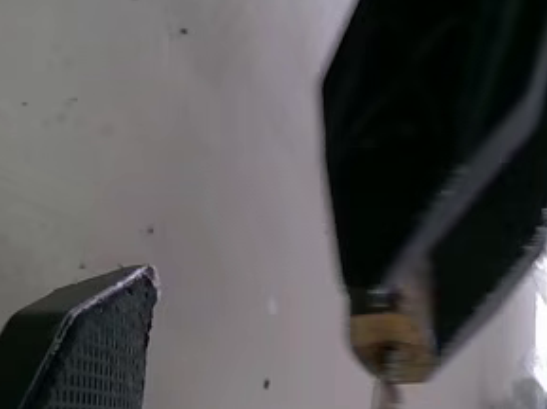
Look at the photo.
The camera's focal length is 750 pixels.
Input: Please tell me the depth of the padlock at x=387, y=339 as seen from the camera. No need to be exact.
Output: 0.09m.
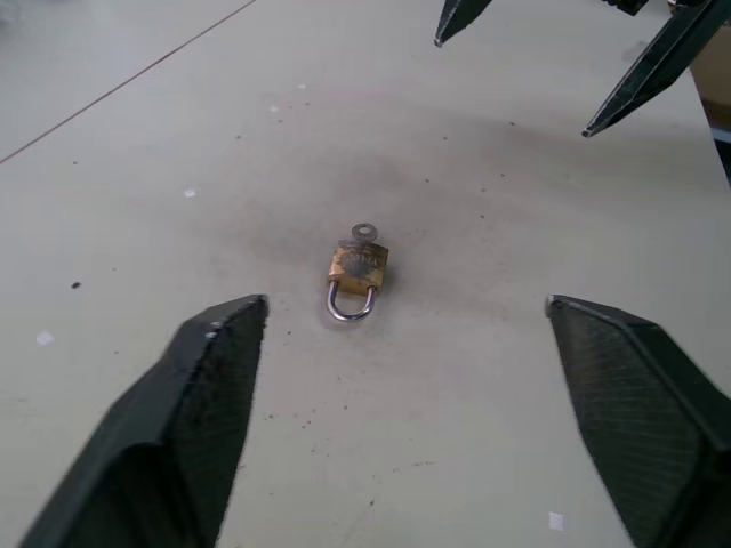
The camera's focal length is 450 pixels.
Input: Please tell me the depth of the point at x=382, y=474 as seen from the camera. No need to be exact.
Output: 0.14m.
